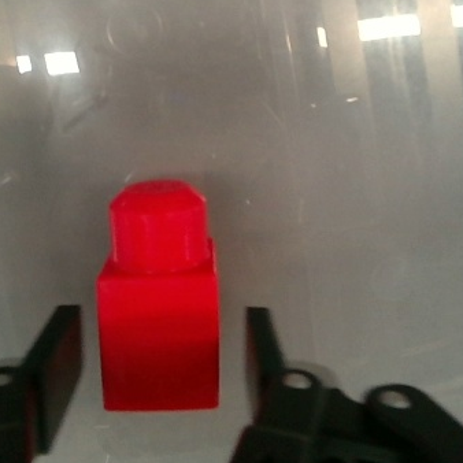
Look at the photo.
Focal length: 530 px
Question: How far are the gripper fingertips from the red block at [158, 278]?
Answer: 0.043 meters

